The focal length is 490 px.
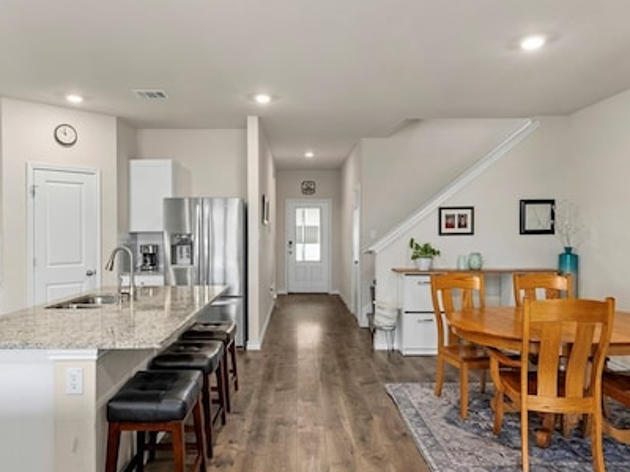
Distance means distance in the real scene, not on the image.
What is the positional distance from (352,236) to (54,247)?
4590mm

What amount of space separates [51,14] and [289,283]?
8.13 meters

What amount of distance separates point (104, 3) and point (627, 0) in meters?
2.98

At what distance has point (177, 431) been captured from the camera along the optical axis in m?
2.13

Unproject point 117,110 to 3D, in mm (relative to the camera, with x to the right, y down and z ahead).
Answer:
(-2139, -1347, 5221)

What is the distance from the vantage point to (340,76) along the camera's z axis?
4138mm

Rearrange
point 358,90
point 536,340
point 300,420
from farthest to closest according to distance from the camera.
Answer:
1. point 358,90
2. point 300,420
3. point 536,340

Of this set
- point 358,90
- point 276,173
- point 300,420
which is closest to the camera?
point 300,420

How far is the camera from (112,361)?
228cm

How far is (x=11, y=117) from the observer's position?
469 centimetres

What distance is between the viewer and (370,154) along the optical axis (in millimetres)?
6985

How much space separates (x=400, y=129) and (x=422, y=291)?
2.63m

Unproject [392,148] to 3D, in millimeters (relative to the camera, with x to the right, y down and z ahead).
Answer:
(1095, -1233, 6995)

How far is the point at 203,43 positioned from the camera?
11.2 feet

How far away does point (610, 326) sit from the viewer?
8.47 ft

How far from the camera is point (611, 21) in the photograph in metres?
3.14

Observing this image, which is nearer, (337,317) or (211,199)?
(211,199)

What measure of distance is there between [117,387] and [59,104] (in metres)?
3.69

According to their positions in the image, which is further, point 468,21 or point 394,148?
point 394,148

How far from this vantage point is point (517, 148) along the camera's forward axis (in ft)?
19.1

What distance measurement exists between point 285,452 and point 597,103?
462cm

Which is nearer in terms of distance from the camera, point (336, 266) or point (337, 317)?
point (337, 317)

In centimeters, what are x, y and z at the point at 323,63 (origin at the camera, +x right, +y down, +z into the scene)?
(6, -134, 383)
